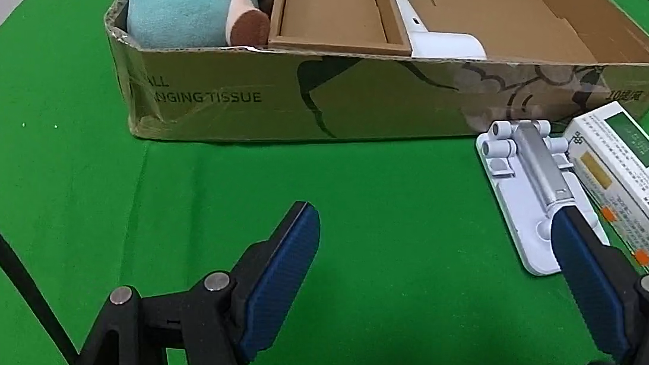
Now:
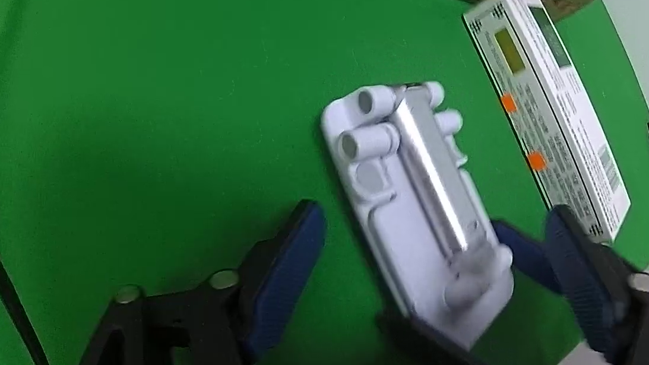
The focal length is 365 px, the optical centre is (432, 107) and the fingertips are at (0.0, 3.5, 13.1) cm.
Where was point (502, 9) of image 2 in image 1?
[580, 135]
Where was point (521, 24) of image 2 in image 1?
[599, 143]
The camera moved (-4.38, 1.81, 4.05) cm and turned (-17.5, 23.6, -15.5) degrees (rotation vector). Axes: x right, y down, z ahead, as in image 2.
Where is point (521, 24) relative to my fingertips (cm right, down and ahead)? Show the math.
In image 1: (599, 143)
Lens distortion: too large to triangulate
Estimated depth ≈ 22.4 cm
Right of the camera ≈ 5.7 cm
Down from the camera ≈ -5.4 cm
From the fingertips = (right, down, depth) − fingertips = (5.7, -5.4, 22.4) − (0.0, 3.5, 13.1) = (5.7, -8.9, 9.3) cm
If I closed now, would that point be between the fingertips? no
